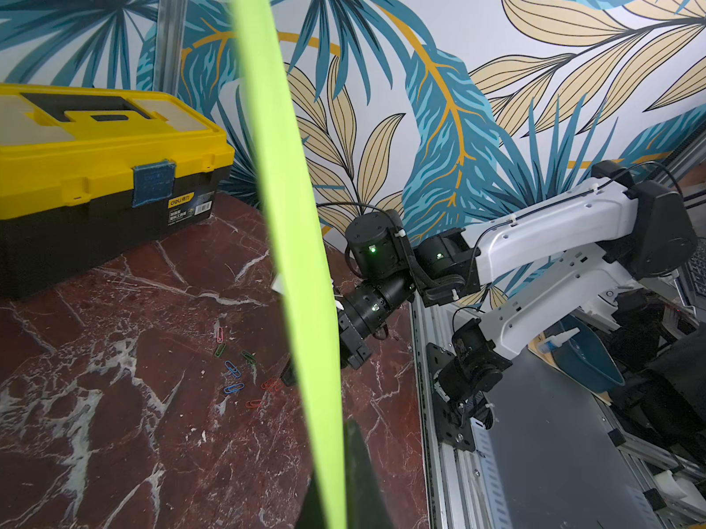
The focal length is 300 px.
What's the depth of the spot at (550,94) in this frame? 0.593 m
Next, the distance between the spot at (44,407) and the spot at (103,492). 0.105 m
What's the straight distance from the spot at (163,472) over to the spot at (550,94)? 0.830 m
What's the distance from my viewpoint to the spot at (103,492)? 0.271 m
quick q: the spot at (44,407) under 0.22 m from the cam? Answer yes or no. no
